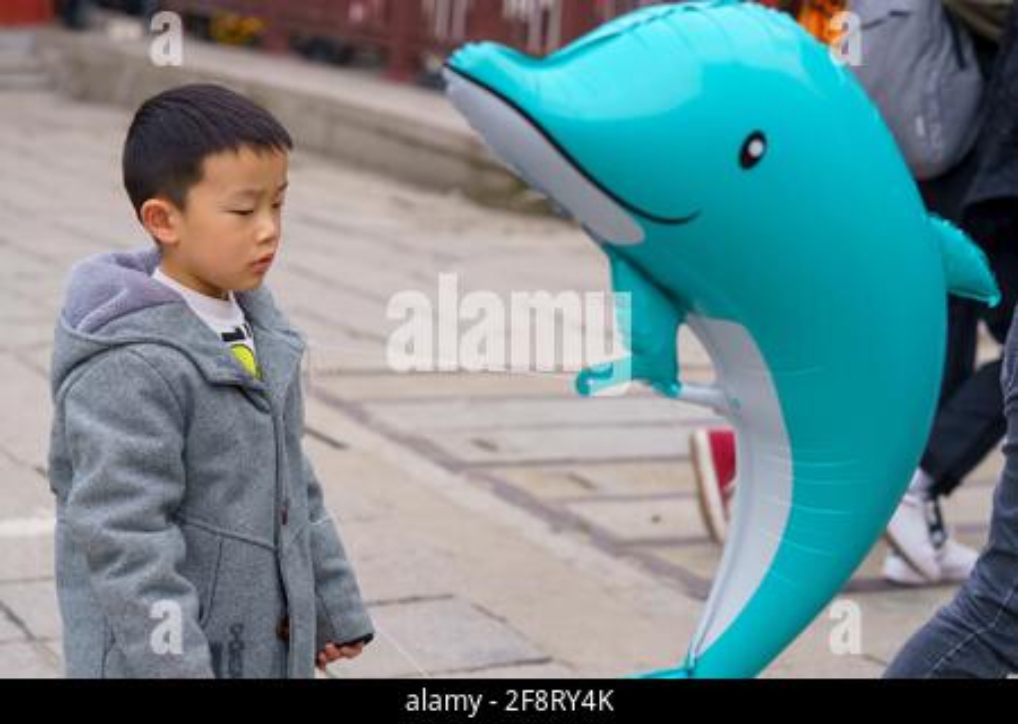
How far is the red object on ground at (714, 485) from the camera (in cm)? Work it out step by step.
Edges: (713, 427), (713, 541)
Actual size ~ 28.1 cm
Apparent size = 541 - 427 = 114 px
Focal length ~ 2210 px
Depth = focal length * actual size / apparent size = 2210 * 28.1 / 114 = 544.7 cm
